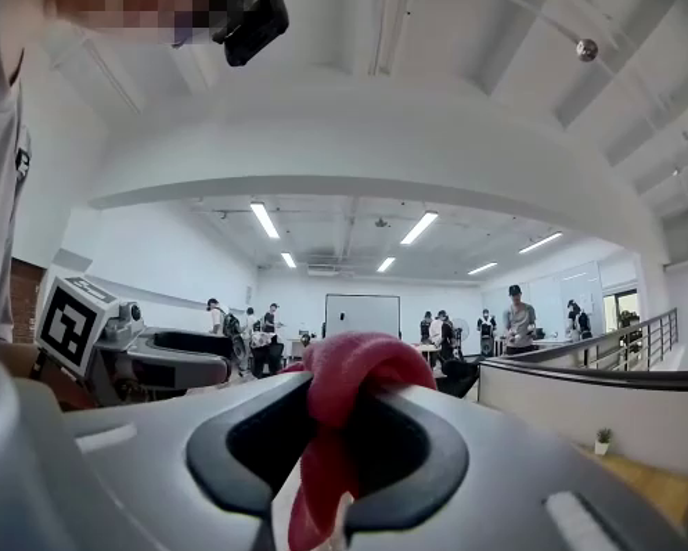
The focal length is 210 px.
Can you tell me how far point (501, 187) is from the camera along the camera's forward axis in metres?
1.347

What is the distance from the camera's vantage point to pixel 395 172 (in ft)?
4.228

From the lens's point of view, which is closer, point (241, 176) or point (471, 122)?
point (241, 176)

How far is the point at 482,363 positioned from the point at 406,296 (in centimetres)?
459.7

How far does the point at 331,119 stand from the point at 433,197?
96.1 cm

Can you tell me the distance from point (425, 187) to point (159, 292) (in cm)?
370.0

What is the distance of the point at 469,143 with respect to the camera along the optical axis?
142.4cm

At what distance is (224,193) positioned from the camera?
4.456 ft

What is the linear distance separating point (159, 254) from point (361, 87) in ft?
11.310

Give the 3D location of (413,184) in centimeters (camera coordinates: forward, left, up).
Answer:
(130.7, -46.8, 60.8)

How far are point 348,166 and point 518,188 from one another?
4.626 feet

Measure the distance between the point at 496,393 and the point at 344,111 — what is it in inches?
85.73

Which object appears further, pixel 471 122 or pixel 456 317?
pixel 456 317

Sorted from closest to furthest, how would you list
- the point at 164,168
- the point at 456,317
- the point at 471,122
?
1. the point at 164,168
2. the point at 471,122
3. the point at 456,317

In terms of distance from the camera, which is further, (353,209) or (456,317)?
(456,317)

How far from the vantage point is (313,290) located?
5.556 meters

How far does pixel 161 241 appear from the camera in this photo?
255.8 centimetres

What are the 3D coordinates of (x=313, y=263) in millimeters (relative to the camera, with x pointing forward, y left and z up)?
(5341, 788, 307)

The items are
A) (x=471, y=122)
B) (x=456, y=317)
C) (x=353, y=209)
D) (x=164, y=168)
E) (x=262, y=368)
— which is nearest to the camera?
(x=164, y=168)

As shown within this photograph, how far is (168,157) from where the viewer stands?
1200mm

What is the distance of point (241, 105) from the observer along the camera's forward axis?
1335mm

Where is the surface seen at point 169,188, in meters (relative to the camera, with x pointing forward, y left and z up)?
(1.220, 1.313, 0.659)

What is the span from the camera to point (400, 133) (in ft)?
4.502
